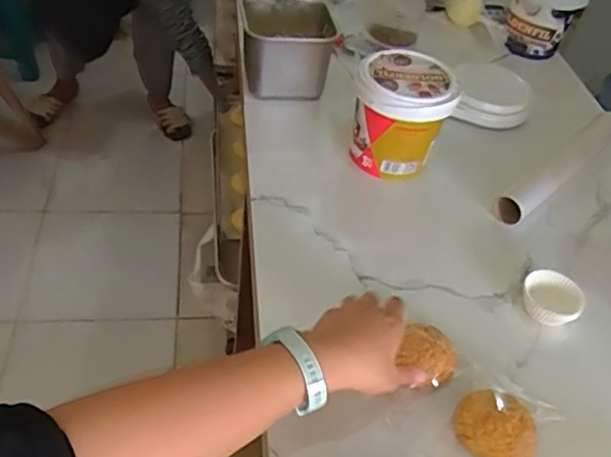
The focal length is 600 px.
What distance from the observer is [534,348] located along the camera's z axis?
64.1cm

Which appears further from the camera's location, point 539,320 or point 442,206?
point 442,206

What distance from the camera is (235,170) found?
1083 mm

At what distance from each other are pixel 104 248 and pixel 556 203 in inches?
53.70

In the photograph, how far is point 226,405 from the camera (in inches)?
15.77

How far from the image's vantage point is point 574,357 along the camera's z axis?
2.098ft

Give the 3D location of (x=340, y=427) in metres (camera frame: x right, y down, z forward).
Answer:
(0.032, 0.183, 0.546)

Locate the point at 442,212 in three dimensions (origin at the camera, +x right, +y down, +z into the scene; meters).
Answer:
(0.178, -0.021, 0.775)

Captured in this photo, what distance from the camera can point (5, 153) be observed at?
2053 millimetres

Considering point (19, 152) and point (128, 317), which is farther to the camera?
point (19, 152)

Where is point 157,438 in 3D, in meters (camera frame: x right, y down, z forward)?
(-0.094, 0.134, 0.380)

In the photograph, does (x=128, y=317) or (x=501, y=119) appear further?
(x=128, y=317)

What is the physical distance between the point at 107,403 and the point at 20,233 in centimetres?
157.0

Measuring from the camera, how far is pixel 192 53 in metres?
1.783

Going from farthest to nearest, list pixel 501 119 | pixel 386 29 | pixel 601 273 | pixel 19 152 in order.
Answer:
pixel 19 152
pixel 386 29
pixel 501 119
pixel 601 273

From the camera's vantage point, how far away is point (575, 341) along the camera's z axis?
0.651 metres

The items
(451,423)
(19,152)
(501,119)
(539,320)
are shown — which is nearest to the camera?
(451,423)

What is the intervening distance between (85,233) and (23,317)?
0.342 metres

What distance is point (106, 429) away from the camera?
14.50 inches

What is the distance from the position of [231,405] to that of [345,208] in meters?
0.404

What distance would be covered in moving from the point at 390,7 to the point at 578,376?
0.798 metres

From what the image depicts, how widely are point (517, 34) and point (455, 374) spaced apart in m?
0.741

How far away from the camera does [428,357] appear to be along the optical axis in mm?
567
